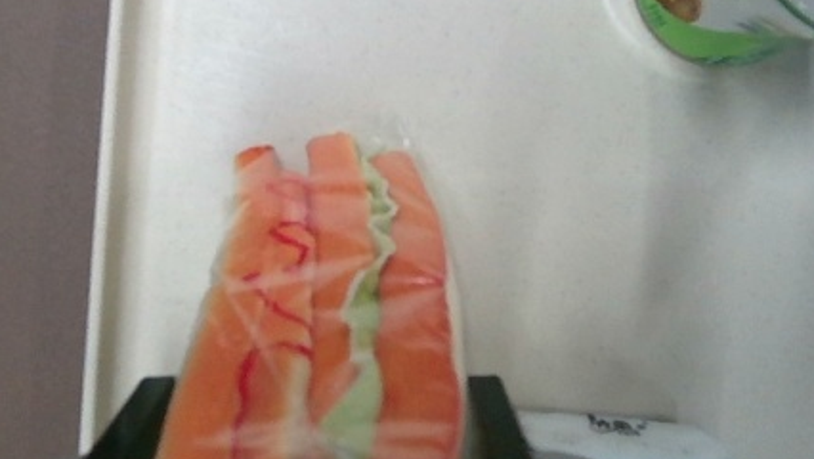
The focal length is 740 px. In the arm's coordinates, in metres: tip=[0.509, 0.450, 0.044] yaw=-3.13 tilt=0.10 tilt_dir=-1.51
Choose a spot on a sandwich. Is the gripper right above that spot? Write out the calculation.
Sandwich: pixel (325, 320)
Spot straight below the gripper: (327, 401)
Error right in the picture: about 0.002 m
Error up in the picture: about 0.024 m
Picture right, in the arm's axes = (cos(yaw), sin(yaw)) = (cos(-3.13), sin(-3.13)) = (-1.000, -0.012)
Picture up, in the arm's axes = (-sin(yaw), cos(yaw)) = (0.012, -1.000)
Move = error right * picture right + error up * picture up = 0.002 * (-1.000, -0.012) + 0.024 * (0.012, -1.000) = (-0.002, -0.024) m
Goal = tip + move = (0.509, 0.450) + (-0.002, -0.024) = (0.507, 0.426) m
Distance to move = sqrt((-0.002)^2 + (-0.024)^2) = 0.024 m
Lined up (within 0.02 m)? 0.024 >= 0.02, so no
